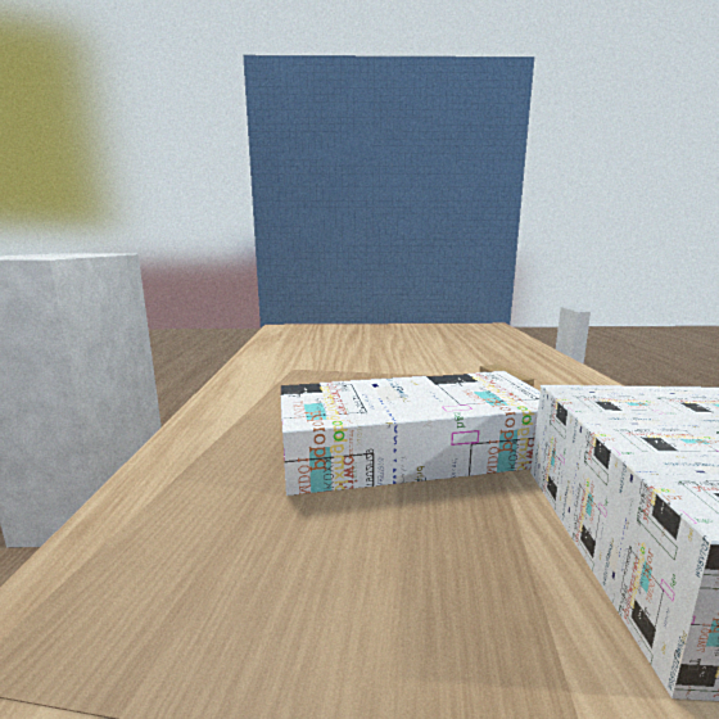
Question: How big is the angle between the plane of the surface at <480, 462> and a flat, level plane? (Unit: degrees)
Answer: 90°

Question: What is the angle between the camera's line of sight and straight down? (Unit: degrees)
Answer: 75°

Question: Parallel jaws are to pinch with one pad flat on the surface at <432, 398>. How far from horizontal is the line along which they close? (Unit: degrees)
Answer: 90°

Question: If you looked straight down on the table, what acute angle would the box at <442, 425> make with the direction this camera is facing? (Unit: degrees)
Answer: 79°

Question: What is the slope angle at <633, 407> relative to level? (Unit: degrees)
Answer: 0°

